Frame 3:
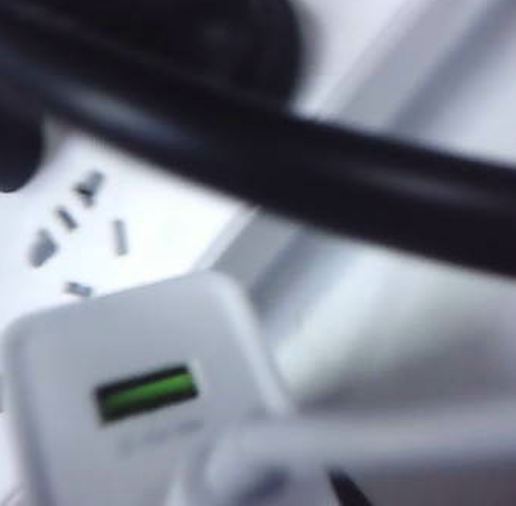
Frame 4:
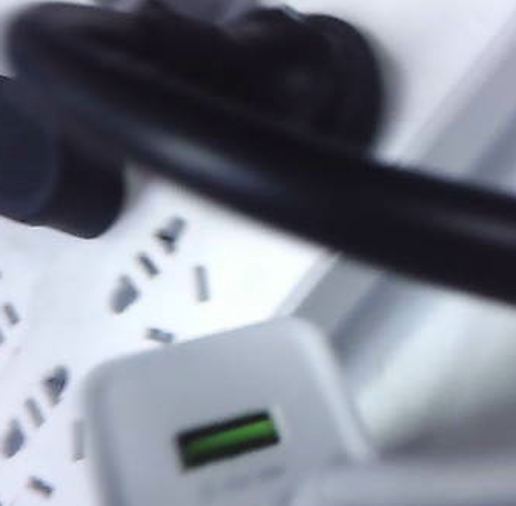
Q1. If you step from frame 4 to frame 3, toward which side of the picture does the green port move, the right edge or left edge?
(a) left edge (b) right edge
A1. (a)

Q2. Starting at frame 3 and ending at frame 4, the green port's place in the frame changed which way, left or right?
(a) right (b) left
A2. (a)

